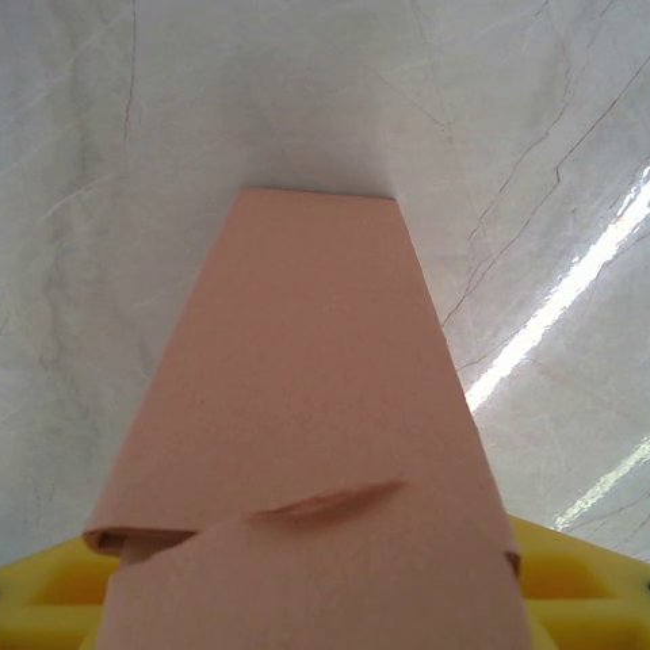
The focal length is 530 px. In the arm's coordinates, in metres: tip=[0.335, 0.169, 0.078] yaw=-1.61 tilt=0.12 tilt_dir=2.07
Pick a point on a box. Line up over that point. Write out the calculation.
Box: pixel (299, 406)
Going straight down, the gripper lands at: (339, 327)
Gap right in the image ~ -0.001 m
Gap up in the image ~ 0.033 m, after correcting for the viewing angle (in raw pixels, the point is below the landing spot)
Image right, in the arm's axes = (cos(yaw), sin(yaw)) = (cos(-1.61), sin(-1.61)) = (-0.039, -0.999)
Image up, in the arm's axes = (-sin(yaw), cos(yaw)) = (0.999, -0.039)
Move = gap right * image right + gap up * image up = -0.001 * (-0.039, -0.999) + 0.033 * (0.999, -0.039) = (0.033, 0.000) m
Goal = tip + move = (0.335, 0.169) + (0.033, 0.000) = (0.368, 0.169) m
Distance to move = sqrt(0.033**2 + 0.000**2) = 0.033 m
Lined up before moving (within 0.02 m)? 0.033 >= 0.02, so no
